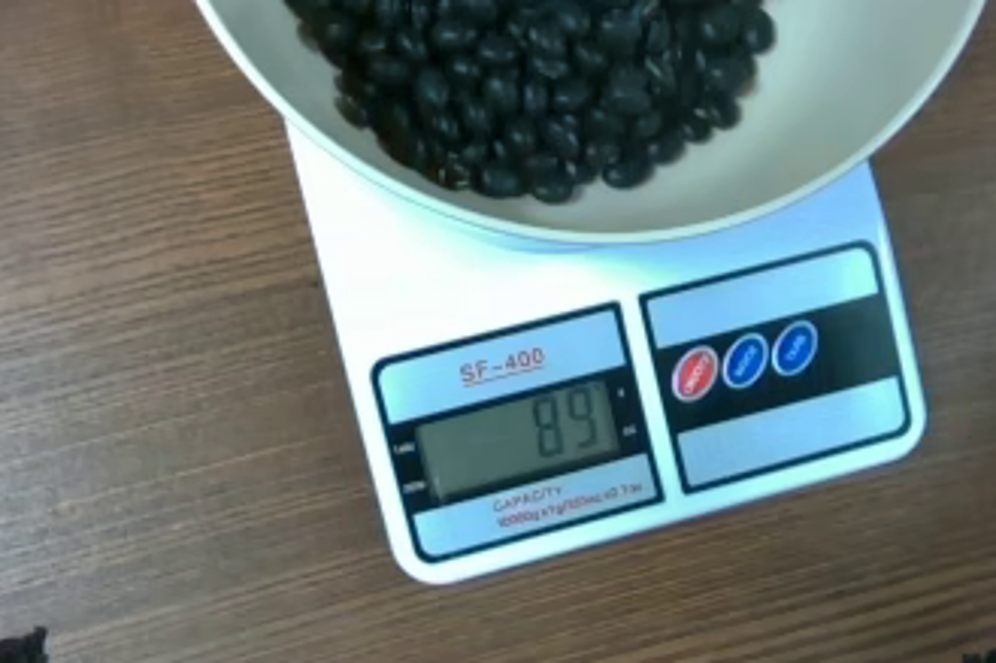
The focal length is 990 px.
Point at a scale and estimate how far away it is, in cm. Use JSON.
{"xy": [613, 392], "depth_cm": 26.3}
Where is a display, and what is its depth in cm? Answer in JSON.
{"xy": [546, 431], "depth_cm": 26.1}
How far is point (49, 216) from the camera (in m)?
0.272
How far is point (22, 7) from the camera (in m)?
0.276
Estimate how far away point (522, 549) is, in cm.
26.2
